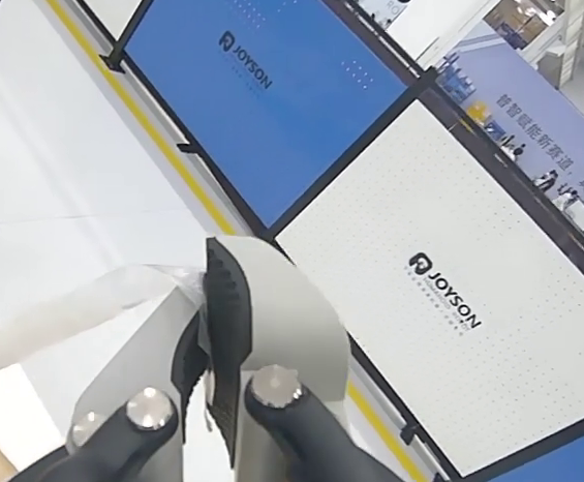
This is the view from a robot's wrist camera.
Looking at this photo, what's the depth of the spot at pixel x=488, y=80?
4.90 m
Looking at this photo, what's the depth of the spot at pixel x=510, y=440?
2.14 m
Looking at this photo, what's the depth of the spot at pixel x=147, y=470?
0.08 m
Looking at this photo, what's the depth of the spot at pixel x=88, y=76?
2.34 m
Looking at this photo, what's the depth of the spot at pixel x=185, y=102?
2.46 m
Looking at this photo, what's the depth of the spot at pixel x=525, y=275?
2.05 m
